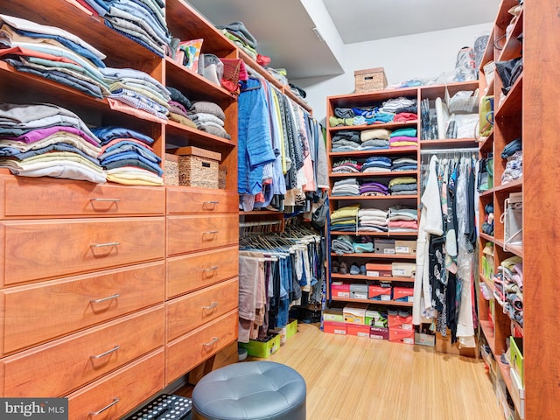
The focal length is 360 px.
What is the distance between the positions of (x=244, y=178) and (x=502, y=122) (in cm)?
157

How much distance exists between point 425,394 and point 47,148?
2.42m

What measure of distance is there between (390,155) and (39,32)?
9.83 feet

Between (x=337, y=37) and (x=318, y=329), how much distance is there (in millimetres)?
2866

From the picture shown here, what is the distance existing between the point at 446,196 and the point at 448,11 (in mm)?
1690

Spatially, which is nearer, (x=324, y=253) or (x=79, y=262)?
(x=79, y=262)

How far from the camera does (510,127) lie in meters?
2.13

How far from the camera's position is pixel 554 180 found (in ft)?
4.42

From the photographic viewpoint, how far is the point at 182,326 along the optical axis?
1.72 m

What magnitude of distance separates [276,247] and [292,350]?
2.88ft

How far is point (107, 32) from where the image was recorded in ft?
4.77

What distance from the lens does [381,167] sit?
3.38m

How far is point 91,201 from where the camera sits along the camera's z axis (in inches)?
50.1

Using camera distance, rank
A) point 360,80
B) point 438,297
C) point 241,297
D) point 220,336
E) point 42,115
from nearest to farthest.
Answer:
point 42,115
point 220,336
point 241,297
point 438,297
point 360,80

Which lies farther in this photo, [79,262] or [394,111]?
[394,111]

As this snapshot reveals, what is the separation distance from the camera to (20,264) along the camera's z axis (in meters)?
1.05

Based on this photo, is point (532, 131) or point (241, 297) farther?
point (241, 297)

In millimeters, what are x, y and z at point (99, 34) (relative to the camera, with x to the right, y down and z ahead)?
(-739, -717, 1474)

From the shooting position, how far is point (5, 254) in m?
1.01

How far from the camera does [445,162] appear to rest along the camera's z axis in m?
3.01

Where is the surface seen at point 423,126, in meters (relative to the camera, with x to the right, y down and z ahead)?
(1.32, -0.77, 3.32)

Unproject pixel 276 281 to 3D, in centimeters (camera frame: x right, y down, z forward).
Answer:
(-2, 51, 259)

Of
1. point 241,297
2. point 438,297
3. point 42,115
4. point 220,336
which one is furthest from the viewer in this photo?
point 438,297
